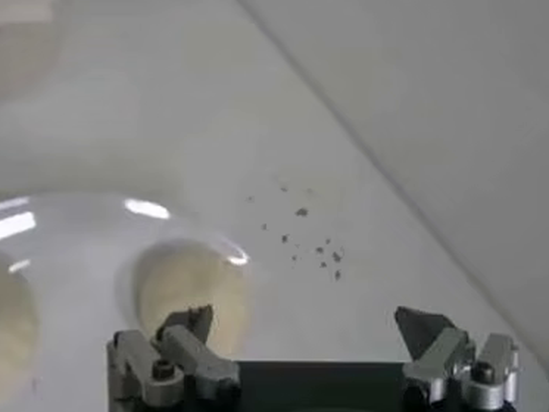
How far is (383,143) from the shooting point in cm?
56.1

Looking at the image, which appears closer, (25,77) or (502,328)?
(25,77)

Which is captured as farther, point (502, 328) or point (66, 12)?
point (502, 328)

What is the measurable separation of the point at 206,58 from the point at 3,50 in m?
0.185

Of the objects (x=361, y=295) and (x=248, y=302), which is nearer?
(x=248, y=302)

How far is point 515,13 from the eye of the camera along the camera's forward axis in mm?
420

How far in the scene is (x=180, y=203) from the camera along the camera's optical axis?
398mm

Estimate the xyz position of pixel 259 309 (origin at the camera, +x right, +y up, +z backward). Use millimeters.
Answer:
(-12, -83, -387)

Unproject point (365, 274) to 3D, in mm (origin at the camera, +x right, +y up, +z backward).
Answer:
(88, -66, -465)

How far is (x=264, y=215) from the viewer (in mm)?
437

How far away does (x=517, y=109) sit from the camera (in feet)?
1.487

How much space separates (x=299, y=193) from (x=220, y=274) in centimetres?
13.4

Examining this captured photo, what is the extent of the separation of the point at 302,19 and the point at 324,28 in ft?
0.100

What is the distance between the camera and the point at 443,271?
1.725ft

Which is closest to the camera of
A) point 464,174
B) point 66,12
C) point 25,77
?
point 25,77

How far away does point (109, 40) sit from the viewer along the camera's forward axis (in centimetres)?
44.0

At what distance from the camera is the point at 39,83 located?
384 mm

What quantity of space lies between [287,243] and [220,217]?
67 mm

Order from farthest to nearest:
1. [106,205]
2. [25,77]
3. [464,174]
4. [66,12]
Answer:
[464,174] > [66,12] > [25,77] > [106,205]

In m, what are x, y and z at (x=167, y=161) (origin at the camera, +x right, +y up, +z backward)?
(-0.091, 0.038, -0.411)

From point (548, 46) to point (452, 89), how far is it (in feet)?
0.313

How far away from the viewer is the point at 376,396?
14.5 centimetres

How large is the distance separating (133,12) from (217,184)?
19.7 cm
